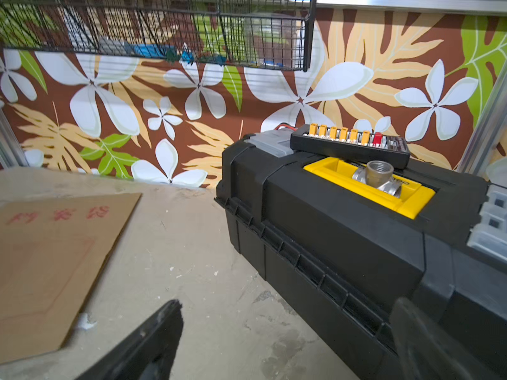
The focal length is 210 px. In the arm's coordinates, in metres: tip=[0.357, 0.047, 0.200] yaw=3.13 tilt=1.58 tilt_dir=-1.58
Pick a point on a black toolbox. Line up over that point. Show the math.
Black toolbox: pixel (344, 230)
Spot straight below the gripper: below the picture
Error right in the picture ≈ 0.050 m
Error up in the picture ≈ 0.088 m
Picture right, in the arm's axes = (cos(yaw), sin(yaw)) = (cos(3.13), sin(3.13)) = (-1.000, 0.012)
Picture up, in the arm's axes = (-sin(yaw), cos(yaw)) = (-0.012, -1.000)
Move = error right × picture right + error up × picture up = 0.050 × (-1.000, 0.012) + 0.088 × (-0.012, -1.000) = (-0.051, -0.087) m
New position = tip + move = (0.357, 0.047) + (-0.051, -0.087) = (0.306, -0.040) m
Distance to move = √((-0.051)² + (-0.087)²) = 0.101 m
Lined up before the move (within 0.02 m)? 0.101 ≥ 0.02, so no
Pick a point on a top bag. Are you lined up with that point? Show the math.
Top bag: pixel (48, 257)
Spot straight below the gripper: below the picture
Error right in the picture ≈ -0.371 m
Error up in the picture ≈ 0.191 m
Picture right, in the arm's axes = (cos(yaw), sin(yaw)) = (cos(3.13), sin(3.13)) = (-1.000, 0.012)
Picture up, in the arm's axes = (-sin(yaw), cos(yaw)) = (-0.012, -1.000)
Move = error right × picture right + error up × picture up = -0.371 × (-1.000, 0.012) + 0.191 × (-0.012, -1.000) = (0.369, -0.195) m
New position = tip + move = (0.357, 0.047) + (0.369, -0.195) = (0.726, -0.148) m
Distance to move = √(0.369² + (-0.195)²) = 0.417 m
Lined up (within 0.02 m)? 0.417 ≥ 0.02, so no
